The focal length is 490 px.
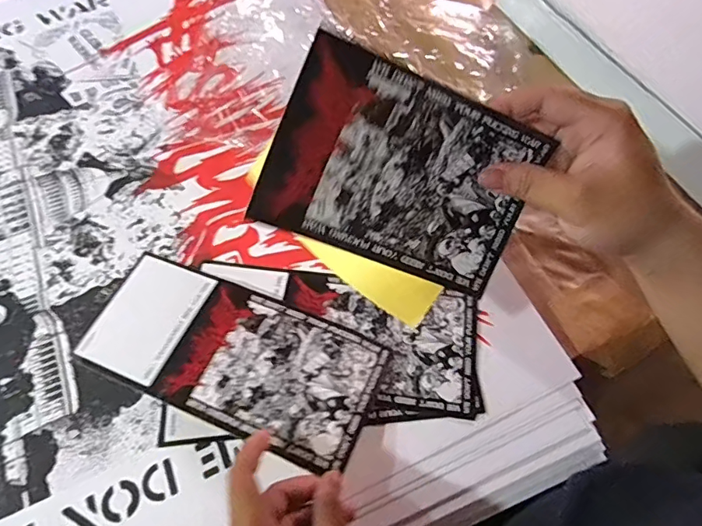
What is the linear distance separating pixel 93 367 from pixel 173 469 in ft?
0.332

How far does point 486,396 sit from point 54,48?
1.900 feet

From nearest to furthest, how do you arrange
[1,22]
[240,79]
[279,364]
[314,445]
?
1. [314,445]
2. [279,364]
3. [240,79]
4. [1,22]

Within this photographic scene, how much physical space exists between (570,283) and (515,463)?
0.154 m

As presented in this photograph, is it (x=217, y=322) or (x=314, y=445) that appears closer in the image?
(x=314, y=445)

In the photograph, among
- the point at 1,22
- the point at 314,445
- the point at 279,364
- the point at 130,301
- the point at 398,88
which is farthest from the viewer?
the point at 1,22

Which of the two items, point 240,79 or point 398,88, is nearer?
point 398,88

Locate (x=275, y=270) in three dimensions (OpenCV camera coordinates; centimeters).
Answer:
(-6.1, 0.6, 39.9)

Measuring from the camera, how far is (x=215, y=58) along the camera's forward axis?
0.526 metres

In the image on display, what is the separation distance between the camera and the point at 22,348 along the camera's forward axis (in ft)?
1.223

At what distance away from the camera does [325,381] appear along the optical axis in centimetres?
34.0

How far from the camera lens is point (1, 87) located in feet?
1.703

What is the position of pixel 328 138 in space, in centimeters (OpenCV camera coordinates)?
(-1.1, -6.4, 25.4)

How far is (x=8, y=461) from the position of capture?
0.332 metres

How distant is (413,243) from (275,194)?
8.5 cm

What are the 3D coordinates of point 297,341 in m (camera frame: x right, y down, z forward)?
(-0.039, 0.057, 0.358)

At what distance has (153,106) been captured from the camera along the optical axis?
1.631 feet

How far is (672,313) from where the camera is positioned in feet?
0.978

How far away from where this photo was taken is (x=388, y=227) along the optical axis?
28.2 cm

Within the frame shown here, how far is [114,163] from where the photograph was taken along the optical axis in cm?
45.9

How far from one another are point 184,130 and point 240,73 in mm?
92

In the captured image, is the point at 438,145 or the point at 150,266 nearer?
the point at 438,145

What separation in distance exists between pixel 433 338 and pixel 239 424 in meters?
0.150
